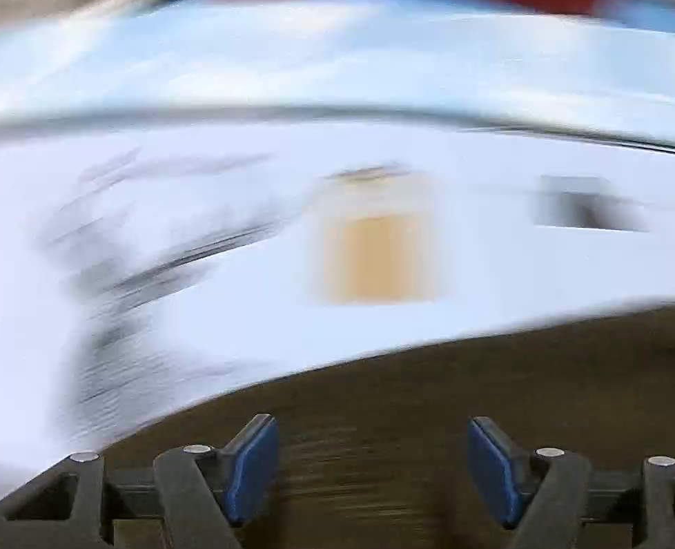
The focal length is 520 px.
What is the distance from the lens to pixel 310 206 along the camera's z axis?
1.129 feet

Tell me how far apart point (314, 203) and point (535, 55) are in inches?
13.26

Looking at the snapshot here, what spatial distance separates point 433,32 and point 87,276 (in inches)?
17.02

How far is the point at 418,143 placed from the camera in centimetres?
39.2

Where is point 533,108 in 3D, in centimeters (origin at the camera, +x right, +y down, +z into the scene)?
(17.7, -15.5, 43.1)

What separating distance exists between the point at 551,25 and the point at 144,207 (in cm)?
51.9

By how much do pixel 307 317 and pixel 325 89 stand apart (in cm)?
23.8

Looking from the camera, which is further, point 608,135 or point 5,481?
point 608,135

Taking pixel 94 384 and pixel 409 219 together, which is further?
pixel 409 219

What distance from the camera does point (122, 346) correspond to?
0.893 feet

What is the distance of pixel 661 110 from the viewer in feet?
1.471

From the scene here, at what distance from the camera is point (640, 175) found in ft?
1.257

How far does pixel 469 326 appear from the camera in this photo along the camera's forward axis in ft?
0.928

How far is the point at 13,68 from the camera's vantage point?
49.4 centimetres

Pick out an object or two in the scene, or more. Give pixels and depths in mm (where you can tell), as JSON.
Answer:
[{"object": "dark olive-brown corduroy pants", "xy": [631, 386]}, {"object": "white printed bed sheet", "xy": [148, 227], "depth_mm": 332}]

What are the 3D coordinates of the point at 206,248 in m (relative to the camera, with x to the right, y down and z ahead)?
(-0.083, -0.017, 0.318)

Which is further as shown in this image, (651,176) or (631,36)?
(631,36)

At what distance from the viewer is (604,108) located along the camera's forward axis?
1.442 feet
